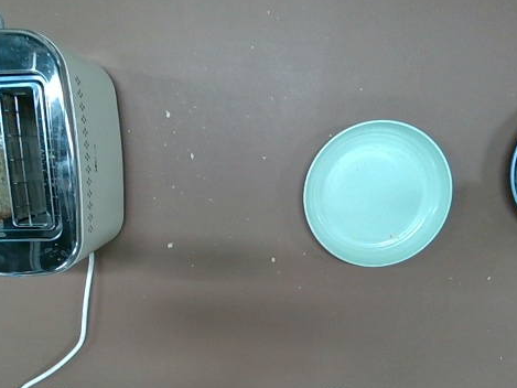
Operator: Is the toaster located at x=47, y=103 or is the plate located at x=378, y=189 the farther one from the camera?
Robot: The plate
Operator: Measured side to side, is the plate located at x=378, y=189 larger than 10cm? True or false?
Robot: True
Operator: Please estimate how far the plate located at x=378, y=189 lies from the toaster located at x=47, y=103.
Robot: 42.7cm
